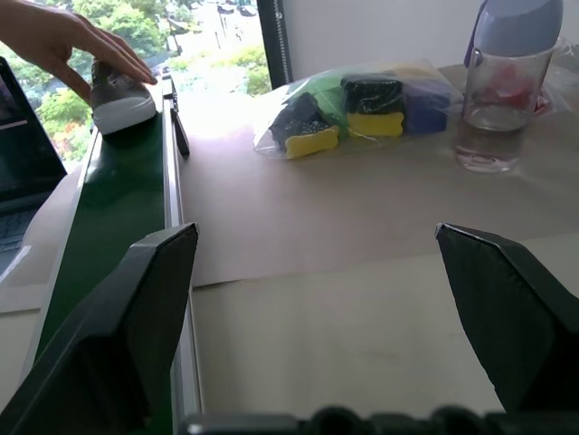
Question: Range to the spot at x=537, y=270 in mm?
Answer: 70mm

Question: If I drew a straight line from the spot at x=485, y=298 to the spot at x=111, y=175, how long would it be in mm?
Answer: 318mm

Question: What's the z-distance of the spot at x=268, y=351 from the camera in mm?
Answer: 240mm

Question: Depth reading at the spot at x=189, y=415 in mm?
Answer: 48mm

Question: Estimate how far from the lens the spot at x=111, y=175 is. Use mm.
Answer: 318mm

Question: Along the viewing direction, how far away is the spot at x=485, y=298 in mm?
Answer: 79mm

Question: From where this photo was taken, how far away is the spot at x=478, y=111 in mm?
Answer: 320mm

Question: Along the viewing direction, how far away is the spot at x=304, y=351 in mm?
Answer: 236mm

